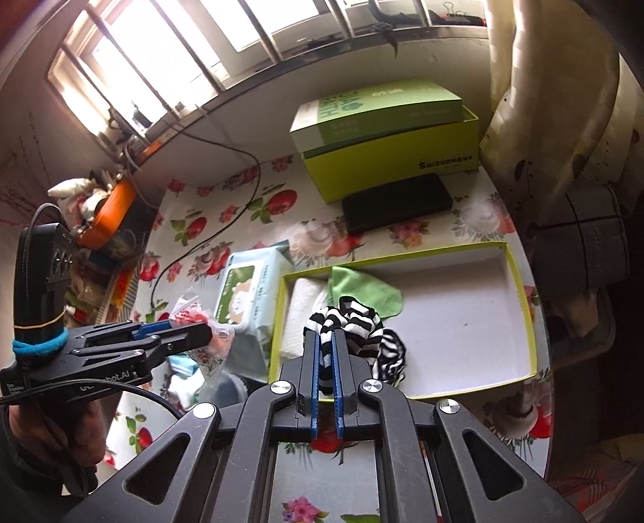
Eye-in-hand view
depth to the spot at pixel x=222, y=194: 23 in
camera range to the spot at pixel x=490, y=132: 11 in
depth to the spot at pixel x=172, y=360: 13 in
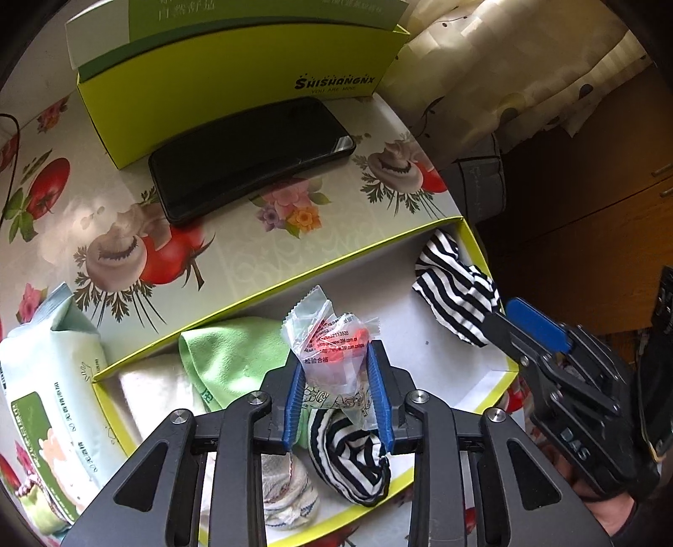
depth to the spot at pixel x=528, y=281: 28 in
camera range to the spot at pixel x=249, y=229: 7 in
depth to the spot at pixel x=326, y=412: 6 in
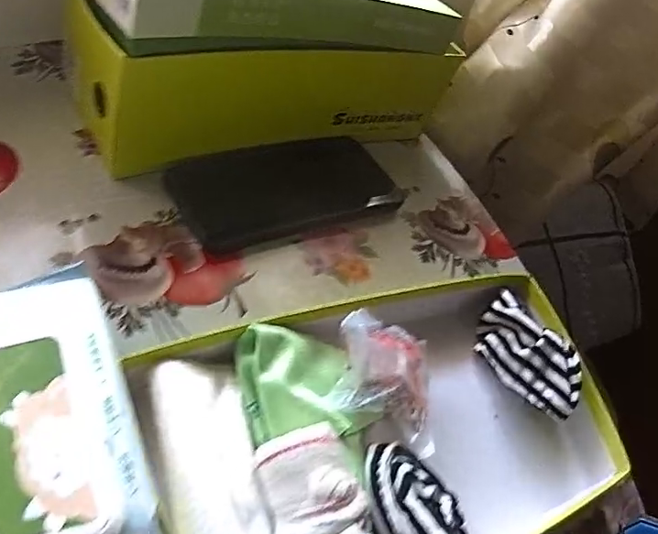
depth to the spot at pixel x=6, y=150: 14 in
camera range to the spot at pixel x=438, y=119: 20 in
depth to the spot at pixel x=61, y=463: 7 in
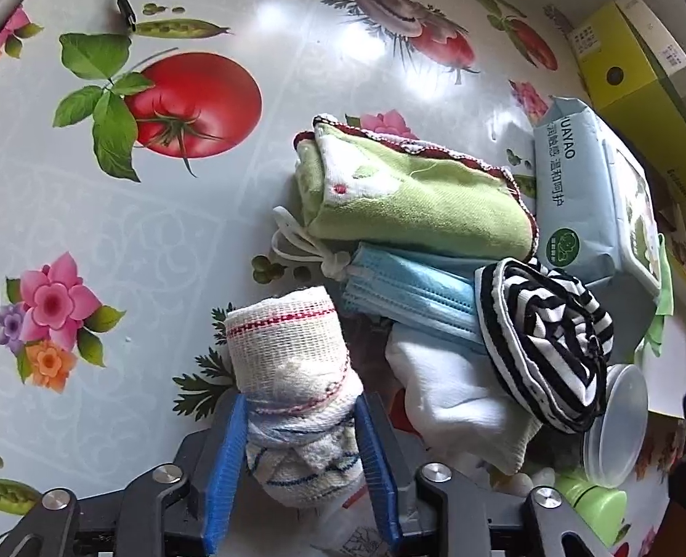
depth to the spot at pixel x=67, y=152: 5 in
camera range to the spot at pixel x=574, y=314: 6 in
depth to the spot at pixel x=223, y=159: 6 in
